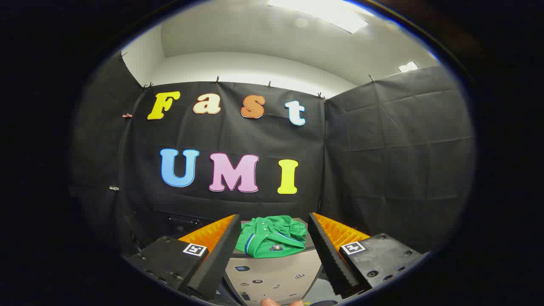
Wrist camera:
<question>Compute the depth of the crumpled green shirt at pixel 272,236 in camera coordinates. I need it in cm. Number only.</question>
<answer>37</answer>
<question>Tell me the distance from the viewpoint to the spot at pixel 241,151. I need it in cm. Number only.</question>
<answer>99</answer>
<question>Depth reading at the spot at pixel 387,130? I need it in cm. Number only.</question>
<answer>65</answer>
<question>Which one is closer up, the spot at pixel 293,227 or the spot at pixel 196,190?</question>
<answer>spot at pixel 293,227</answer>
